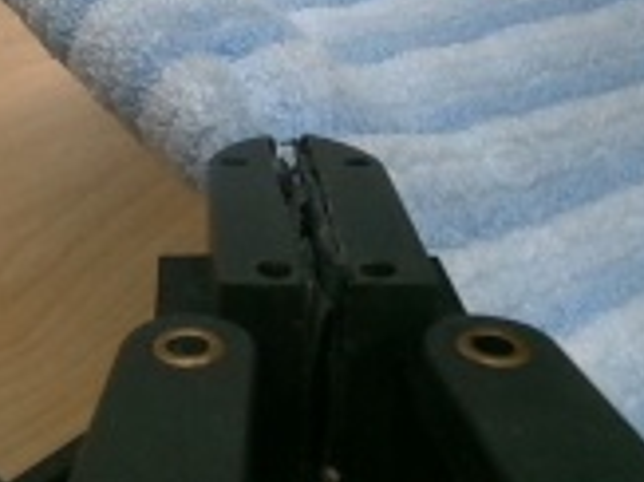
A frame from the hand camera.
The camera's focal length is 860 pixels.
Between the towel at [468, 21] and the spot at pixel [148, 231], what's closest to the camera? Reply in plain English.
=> Of the towel at [468, 21] and the spot at pixel [148, 231], the lower depth value goes to the towel at [468, 21].
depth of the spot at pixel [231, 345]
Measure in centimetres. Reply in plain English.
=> From the look of it, the spot at pixel [231, 345] is 7.2 centimetres from the camera.
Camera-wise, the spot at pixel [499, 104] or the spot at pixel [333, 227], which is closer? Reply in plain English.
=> Measured from the camera, the closer of the spot at pixel [499, 104] and the spot at pixel [333, 227] is the spot at pixel [333, 227].
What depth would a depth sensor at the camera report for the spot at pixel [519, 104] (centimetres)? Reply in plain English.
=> The spot at pixel [519, 104] is at a depth of 17.1 centimetres.
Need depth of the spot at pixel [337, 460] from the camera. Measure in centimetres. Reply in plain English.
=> The spot at pixel [337, 460] lies at roughly 8.6 centimetres from the camera.
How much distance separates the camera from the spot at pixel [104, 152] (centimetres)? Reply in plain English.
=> Looking through the camera, the spot at pixel [104, 152] is about 30.4 centimetres away.
